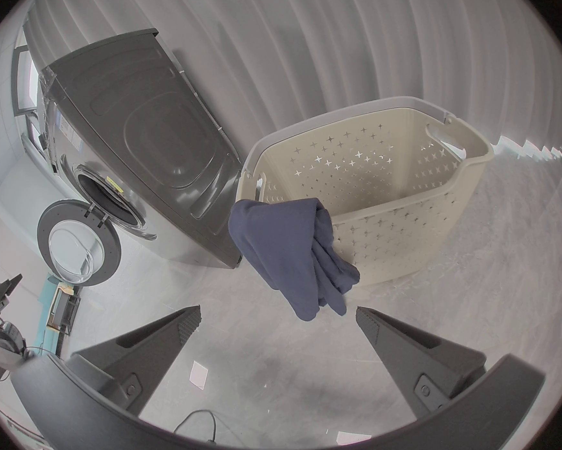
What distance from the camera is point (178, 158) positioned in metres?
0.398

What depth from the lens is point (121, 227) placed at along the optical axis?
1.891 feet

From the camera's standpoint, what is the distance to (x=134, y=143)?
27.9cm

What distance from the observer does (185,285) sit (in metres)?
0.671

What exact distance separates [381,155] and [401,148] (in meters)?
0.055

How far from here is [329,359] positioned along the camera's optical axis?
1.085ft

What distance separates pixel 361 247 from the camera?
0.237 meters

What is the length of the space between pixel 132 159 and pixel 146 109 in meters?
0.149

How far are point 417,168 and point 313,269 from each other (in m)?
0.360

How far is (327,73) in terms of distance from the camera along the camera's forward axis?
0.441m

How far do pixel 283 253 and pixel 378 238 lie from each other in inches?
5.47

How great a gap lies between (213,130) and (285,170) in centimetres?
34.4

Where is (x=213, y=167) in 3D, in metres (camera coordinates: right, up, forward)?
(-0.227, 0.193, 0.520)

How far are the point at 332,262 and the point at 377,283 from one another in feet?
0.892

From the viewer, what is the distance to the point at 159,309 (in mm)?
643

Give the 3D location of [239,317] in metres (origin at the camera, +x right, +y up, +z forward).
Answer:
(-0.131, -0.301, 0.492)

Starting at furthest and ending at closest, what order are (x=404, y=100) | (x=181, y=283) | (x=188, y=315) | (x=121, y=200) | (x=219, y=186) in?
1. (x=181, y=283)
2. (x=219, y=186)
3. (x=121, y=200)
4. (x=404, y=100)
5. (x=188, y=315)

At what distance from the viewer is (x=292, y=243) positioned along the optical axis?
0.593 feet

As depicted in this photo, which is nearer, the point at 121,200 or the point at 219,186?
the point at 121,200

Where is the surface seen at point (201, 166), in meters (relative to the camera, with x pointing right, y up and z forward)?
(-0.248, 0.184, 0.475)

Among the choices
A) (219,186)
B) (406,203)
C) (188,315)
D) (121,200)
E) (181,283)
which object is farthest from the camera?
(181,283)

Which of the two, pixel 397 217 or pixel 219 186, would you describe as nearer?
pixel 397 217

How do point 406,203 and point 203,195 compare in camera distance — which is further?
point 203,195
